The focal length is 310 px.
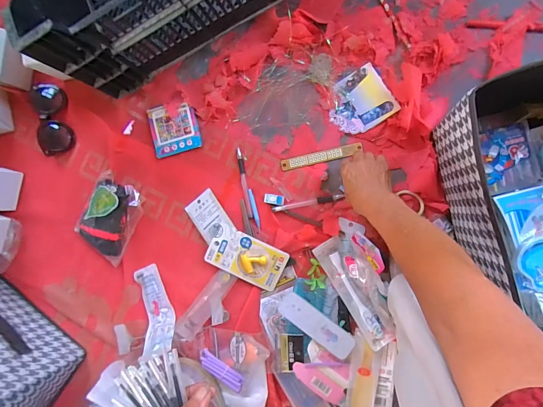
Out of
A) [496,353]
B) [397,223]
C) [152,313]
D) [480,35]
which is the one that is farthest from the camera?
[152,313]

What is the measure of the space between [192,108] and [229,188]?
0.551ft

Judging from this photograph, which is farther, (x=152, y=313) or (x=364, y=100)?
(x=152, y=313)

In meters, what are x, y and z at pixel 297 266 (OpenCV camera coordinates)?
(0.049, 0.115, 0.564)

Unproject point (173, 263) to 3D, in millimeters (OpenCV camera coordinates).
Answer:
(-184, 116, 628)

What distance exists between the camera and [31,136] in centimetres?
69.8

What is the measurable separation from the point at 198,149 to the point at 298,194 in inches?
8.35

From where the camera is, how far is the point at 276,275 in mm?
567

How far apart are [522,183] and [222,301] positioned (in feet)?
1.796

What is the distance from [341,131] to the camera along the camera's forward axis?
0.544 meters

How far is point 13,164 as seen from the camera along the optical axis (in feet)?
2.399

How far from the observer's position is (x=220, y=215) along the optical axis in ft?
1.936

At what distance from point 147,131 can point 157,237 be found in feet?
0.673

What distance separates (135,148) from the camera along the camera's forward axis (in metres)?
0.627

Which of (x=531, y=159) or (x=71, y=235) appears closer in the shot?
(x=531, y=159)

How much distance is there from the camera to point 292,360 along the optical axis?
53.3 cm

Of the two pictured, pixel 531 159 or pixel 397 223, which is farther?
pixel 531 159

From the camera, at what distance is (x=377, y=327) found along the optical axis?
1.630 ft

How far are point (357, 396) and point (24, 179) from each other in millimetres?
781

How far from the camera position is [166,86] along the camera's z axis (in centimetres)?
63.7

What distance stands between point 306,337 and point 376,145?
357mm

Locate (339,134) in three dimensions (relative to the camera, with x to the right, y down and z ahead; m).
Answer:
(0.123, -0.123, 0.547)

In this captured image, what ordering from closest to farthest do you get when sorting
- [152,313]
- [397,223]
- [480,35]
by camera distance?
[397,223]
[480,35]
[152,313]
